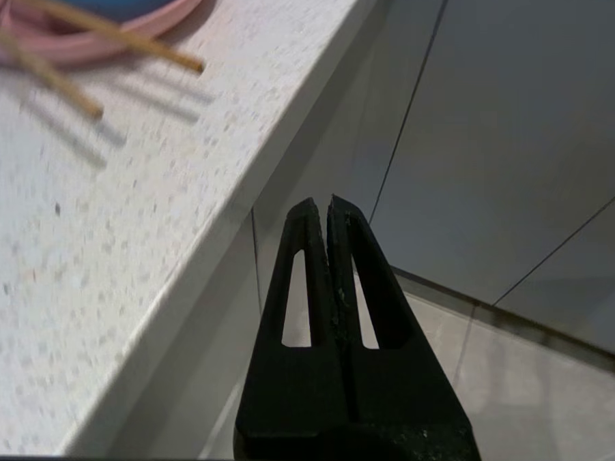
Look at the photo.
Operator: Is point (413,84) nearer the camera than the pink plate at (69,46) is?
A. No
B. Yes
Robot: A
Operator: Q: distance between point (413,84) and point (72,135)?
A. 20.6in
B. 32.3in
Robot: A
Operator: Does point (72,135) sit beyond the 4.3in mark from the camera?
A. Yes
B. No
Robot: A
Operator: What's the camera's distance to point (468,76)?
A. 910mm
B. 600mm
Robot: B
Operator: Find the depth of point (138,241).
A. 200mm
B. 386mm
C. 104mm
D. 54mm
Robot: A
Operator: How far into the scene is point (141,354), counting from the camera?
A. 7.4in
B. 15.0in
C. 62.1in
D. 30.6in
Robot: A
